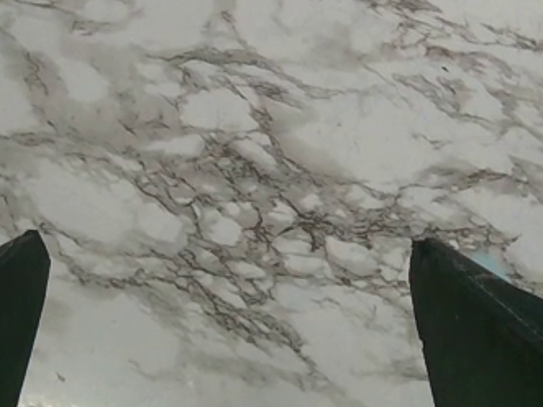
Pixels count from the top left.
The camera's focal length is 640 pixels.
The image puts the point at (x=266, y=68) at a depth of 20.2 inches.
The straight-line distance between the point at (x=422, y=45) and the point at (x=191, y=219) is 10.6 inches.
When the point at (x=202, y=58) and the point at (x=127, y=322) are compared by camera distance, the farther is the point at (x=202, y=58).
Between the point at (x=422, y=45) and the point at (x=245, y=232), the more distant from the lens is the point at (x=422, y=45).
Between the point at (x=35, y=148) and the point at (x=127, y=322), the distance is 5.5 inches.
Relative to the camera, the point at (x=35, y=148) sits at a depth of 17.3 inches.
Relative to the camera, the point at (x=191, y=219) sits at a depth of 17.4 inches.
